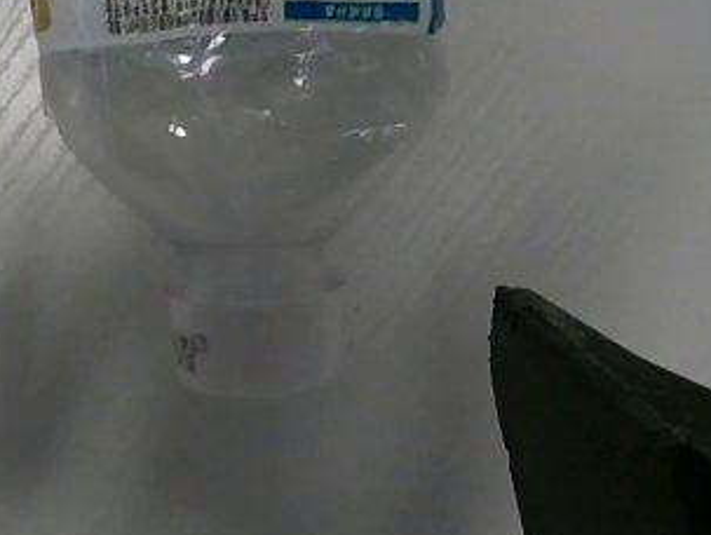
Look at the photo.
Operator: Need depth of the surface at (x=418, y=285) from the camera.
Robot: Roughly 8.1 in.
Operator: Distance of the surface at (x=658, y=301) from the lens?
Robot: Roughly 8.6 in.
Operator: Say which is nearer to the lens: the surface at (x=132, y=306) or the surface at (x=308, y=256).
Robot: The surface at (x=308, y=256).
